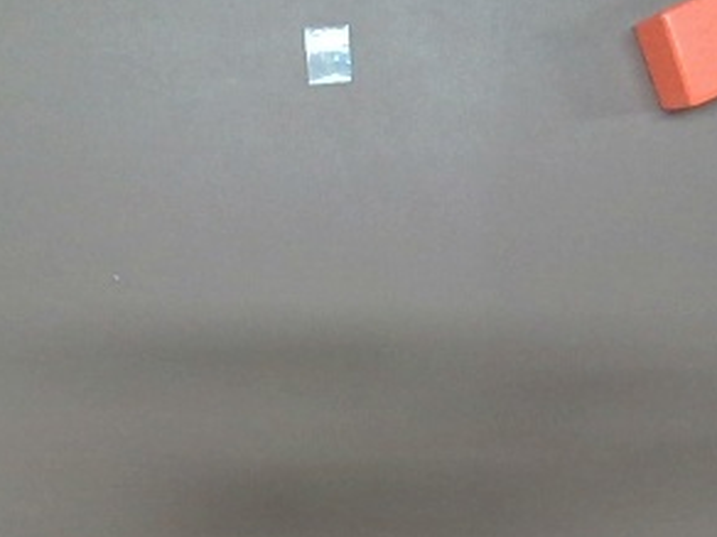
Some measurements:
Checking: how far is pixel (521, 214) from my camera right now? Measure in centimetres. 55 centimetres
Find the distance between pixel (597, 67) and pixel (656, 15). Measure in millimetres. 50 millimetres
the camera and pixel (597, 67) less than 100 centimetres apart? yes
